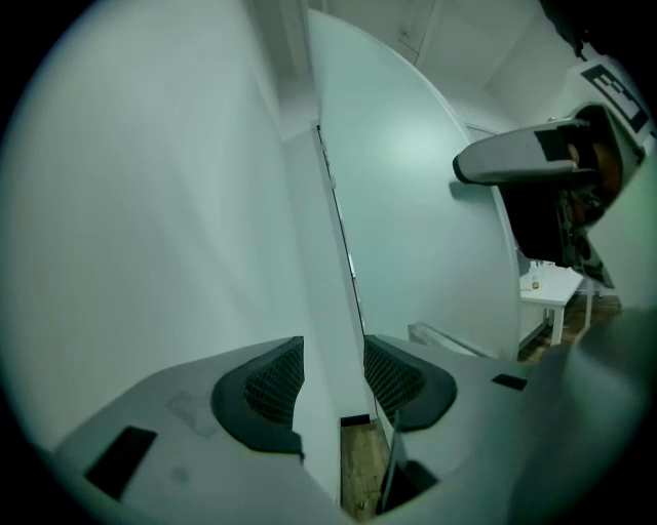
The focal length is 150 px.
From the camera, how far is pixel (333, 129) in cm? 102.1 centimetres.
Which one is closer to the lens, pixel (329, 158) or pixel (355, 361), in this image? Pixel (355, 361).
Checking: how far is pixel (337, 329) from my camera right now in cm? 90.6 centimetres.
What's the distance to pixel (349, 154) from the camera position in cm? 101.1 centimetres.
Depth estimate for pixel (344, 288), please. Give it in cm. 92.8 centimetres.
